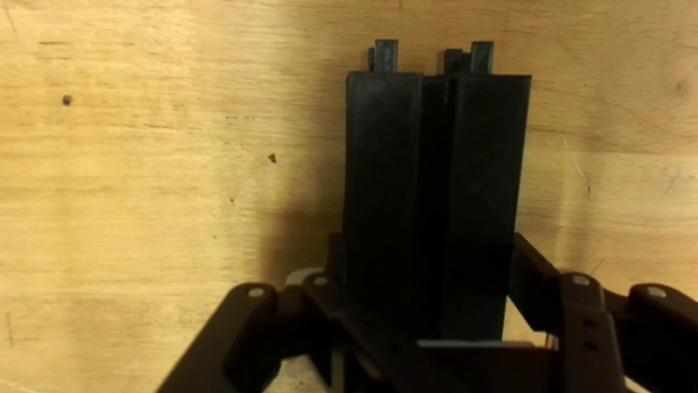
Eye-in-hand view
How far off is point (34, 239) from whoever took this picture? I need it in cm. A rough figure will do. Leave out the unit.
19

camera-to-point (148, 369) minus camera-to-point (443, 337)? I need it in cm. A rough figure will do. Leave out the unit.
4

How far is point (208, 343) from where the picture was taken? I need it in cm. A rough figure will do. Leave out the unit.
9

What's the distance to point (338, 95) from the camera position? I need it in cm. A rough figure will do. Leave out the unit.
18

What's the range from the camera to point (9, 90)? I need it in cm. A rough figure will do. Leave out the unit.
18

quick q: point (675, 33) under 9 cm from the cam? (yes/no)
no

I'd like to know the distance between point (443, 337) and point (338, 95). I need it in cm. A rough figure will do. Leave out the unit.
11

